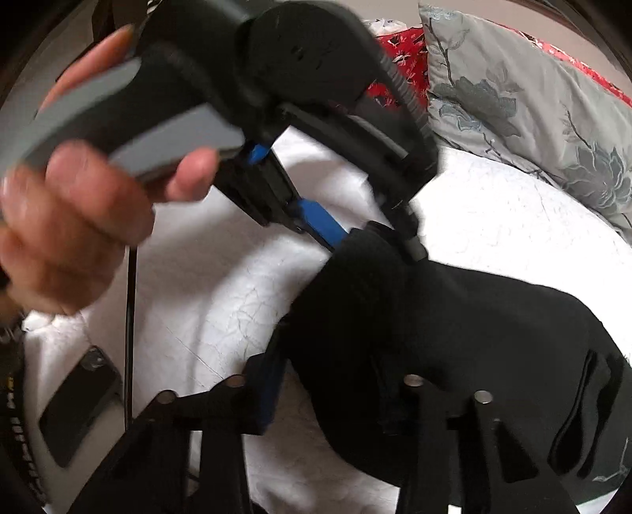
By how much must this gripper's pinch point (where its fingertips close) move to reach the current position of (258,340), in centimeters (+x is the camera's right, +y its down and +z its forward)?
(-4.0, 0.7, 1.5)

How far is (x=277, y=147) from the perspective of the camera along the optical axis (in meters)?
0.333

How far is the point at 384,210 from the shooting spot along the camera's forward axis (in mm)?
116

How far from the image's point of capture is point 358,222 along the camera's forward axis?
0.202 meters

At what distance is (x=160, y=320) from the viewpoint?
0.163 m

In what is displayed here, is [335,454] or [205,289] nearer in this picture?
[335,454]

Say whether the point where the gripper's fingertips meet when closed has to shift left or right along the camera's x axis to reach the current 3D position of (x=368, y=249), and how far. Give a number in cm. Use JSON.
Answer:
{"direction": "right", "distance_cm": 2.6}

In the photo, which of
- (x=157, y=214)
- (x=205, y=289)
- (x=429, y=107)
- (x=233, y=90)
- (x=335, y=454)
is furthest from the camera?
(x=429, y=107)

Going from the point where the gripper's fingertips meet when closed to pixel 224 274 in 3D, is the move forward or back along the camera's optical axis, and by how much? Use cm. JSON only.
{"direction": "forward", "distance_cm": 5.0}

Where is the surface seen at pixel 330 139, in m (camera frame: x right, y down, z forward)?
(0.004, -0.052, 0.085)

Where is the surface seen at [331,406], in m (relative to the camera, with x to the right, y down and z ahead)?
(0.005, 0.070, 0.113)

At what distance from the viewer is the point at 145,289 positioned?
185 millimetres

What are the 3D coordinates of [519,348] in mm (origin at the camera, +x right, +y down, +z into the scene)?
(122, 47, 108)

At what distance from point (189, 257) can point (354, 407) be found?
18.3cm

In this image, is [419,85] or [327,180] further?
[419,85]

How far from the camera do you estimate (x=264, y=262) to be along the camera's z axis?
182 millimetres

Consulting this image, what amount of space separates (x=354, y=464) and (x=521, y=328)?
5.13 inches

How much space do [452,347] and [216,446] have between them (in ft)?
0.389

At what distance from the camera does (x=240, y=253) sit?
0.629 feet

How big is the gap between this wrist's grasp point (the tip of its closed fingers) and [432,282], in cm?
7.5

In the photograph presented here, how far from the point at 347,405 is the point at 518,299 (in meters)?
0.134

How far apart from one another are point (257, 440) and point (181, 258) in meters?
0.168

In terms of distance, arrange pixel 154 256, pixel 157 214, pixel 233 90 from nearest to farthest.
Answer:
pixel 233 90 < pixel 154 256 < pixel 157 214

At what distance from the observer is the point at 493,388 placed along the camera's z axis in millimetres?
96

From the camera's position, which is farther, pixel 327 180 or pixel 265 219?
pixel 327 180

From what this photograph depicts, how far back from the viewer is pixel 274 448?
10.8cm

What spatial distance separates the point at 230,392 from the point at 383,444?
0.264 feet
